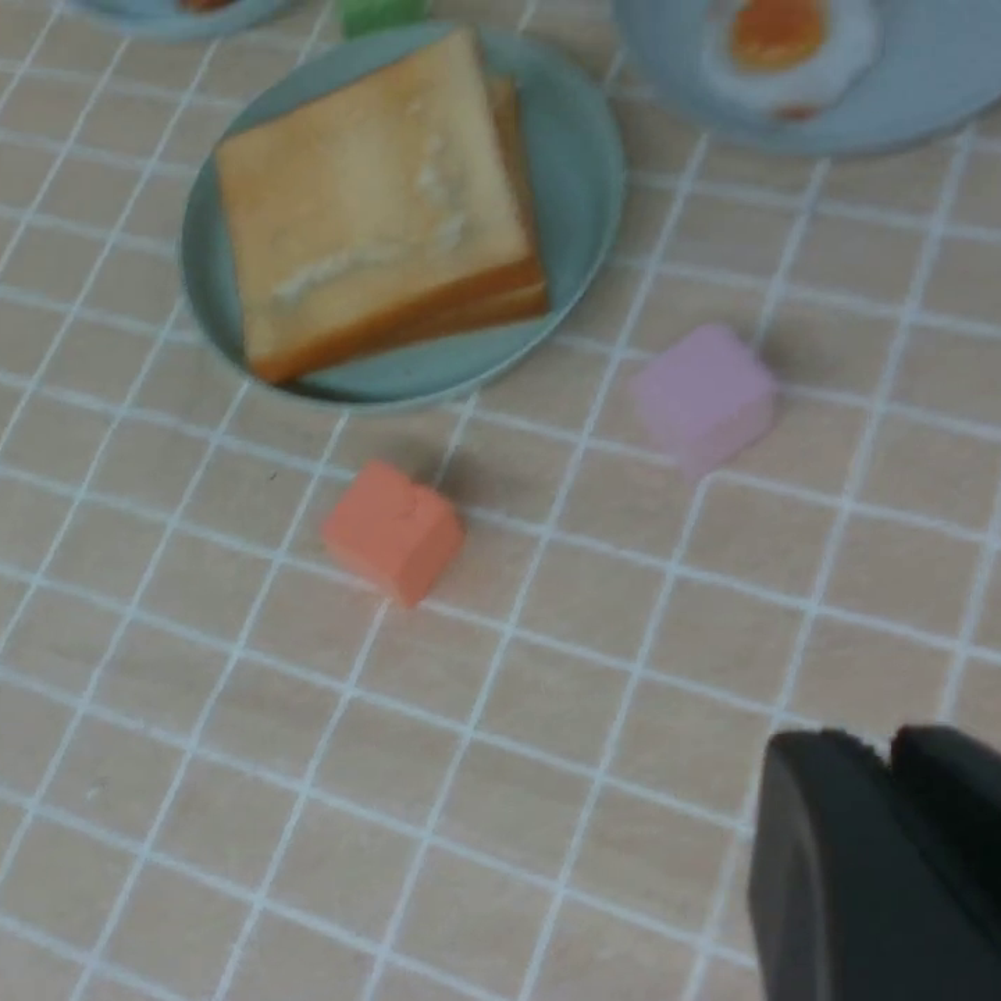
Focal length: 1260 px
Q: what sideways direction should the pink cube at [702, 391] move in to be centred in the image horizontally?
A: left
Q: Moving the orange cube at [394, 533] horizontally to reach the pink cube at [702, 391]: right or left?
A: right
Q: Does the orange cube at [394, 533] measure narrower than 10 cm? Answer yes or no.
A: Yes
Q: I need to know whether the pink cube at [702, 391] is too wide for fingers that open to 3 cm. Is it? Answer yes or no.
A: Yes
